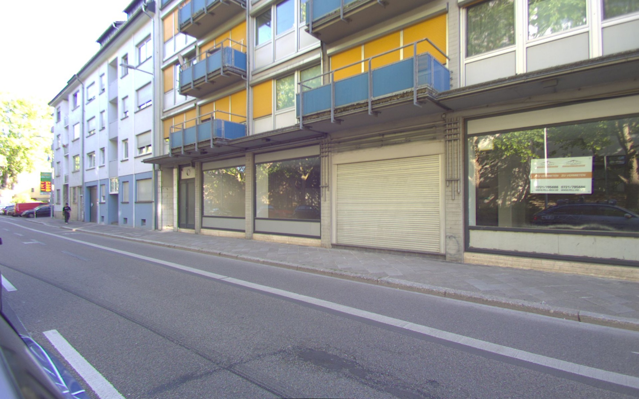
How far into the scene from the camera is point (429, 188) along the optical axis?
8.44m

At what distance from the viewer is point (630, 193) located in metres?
16.1

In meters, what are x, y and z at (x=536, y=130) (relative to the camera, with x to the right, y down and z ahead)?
(4.88, -1.45, 7.29)

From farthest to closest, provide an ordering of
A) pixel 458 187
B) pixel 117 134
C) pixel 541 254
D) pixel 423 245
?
pixel 117 134 > pixel 423 245 > pixel 458 187 > pixel 541 254

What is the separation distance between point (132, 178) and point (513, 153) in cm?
2109

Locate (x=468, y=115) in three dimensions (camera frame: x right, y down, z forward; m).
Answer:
(3.60, -1.89, 7.79)

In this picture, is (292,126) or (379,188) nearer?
(379,188)

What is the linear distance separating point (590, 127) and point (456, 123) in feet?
8.55

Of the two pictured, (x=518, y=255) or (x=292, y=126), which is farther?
(x=292, y=126)

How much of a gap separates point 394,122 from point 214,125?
22.2 feet

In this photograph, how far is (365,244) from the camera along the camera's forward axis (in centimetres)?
966

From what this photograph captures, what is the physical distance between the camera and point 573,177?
6.53m

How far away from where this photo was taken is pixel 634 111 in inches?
234

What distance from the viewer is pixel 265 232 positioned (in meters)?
12.6

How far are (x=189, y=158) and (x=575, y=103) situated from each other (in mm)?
14669

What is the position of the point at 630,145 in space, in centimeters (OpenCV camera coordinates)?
(875, -143, 919)

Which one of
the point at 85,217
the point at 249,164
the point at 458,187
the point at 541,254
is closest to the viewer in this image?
the point at 541,254

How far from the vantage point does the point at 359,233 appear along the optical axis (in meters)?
9.78

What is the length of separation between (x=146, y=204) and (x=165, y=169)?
2.83 meters

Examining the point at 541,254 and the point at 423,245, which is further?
the point at 423,245

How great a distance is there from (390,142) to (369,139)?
2.60ft

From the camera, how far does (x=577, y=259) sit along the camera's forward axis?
645 cm

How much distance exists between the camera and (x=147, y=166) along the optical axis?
64.3 feet
